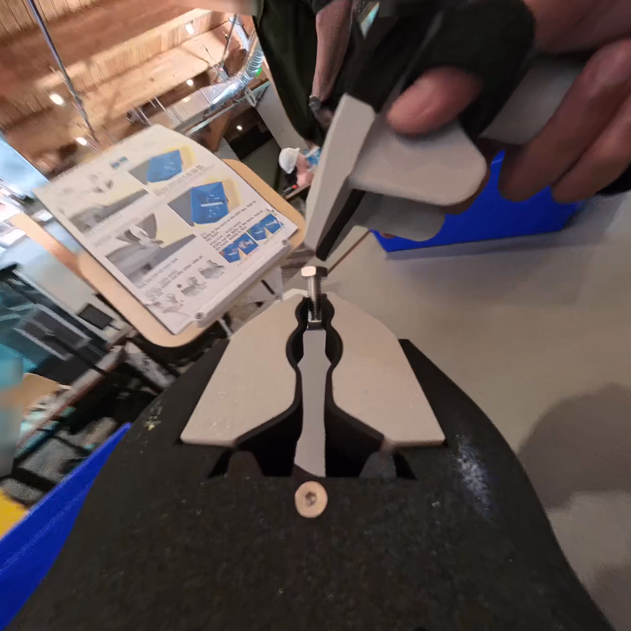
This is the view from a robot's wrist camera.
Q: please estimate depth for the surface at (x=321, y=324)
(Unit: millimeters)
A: It's roughly 132 millimeters from the lens.
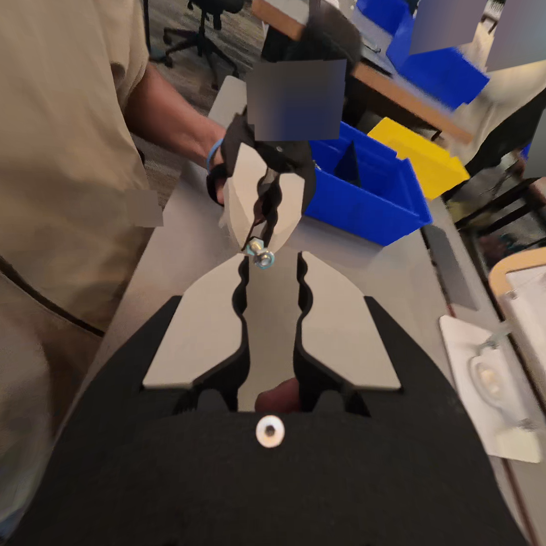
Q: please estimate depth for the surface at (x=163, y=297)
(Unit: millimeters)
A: It's roughly 276 millimeters from the lens.
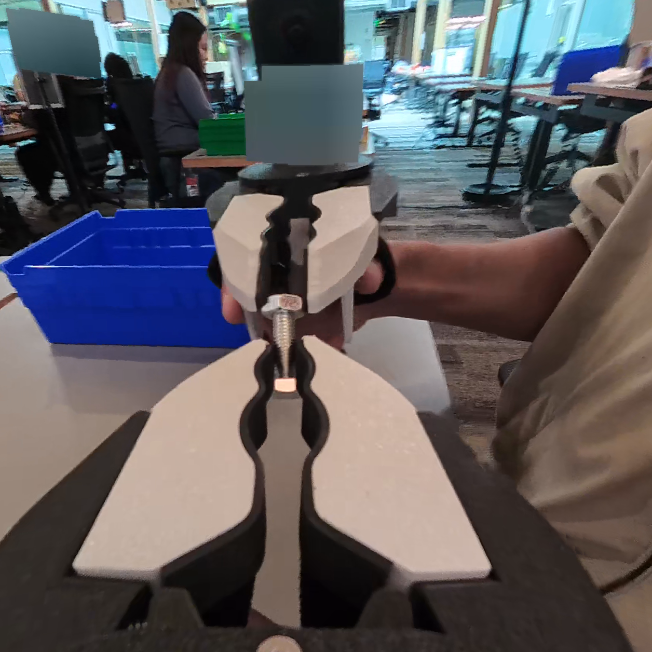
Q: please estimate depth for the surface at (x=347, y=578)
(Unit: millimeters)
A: It's roughly 65 millimeters from the lens.
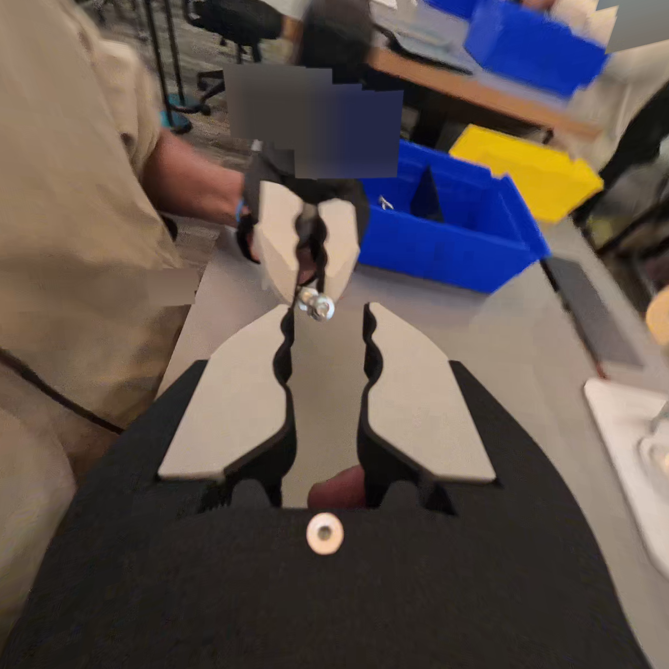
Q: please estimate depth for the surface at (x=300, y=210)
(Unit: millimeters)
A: It's roughly 196 millimeters from the lens.
